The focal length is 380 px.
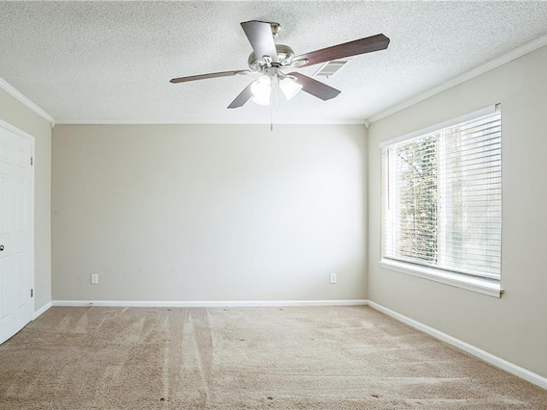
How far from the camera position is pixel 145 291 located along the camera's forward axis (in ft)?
15.6

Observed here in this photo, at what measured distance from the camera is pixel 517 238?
2808mm

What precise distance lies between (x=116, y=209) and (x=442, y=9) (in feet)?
13.3

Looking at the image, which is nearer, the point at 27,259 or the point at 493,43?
the point at 493,43

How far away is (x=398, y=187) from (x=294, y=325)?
195cm

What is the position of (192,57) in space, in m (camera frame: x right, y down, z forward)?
(-0.60, -1.09, 2.83)

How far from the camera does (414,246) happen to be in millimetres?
4090

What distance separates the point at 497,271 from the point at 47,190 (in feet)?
15.8

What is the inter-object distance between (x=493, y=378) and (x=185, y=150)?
3.91 m

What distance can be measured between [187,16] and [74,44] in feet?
3.06

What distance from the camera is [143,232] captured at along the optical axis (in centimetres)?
478

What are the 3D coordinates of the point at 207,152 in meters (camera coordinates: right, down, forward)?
(-0.83, -0.66, 4.83)

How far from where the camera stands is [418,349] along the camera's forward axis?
10.8 feet

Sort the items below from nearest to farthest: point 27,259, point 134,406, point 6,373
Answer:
1. point 134,406
2. point 6,373
3. point 27,259

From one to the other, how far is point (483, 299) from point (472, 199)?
2.73ft

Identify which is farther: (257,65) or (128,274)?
(128,274)

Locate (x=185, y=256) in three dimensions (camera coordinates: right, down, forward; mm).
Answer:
(-1107, 647, 4799)

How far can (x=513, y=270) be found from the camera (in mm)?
2837

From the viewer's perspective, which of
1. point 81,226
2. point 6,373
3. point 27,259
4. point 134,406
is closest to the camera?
point 134,406

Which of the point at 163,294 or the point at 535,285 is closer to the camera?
the point at 535,285

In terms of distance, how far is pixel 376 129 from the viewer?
15.5 ft

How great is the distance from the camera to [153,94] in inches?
148

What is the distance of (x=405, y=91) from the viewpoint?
375cm
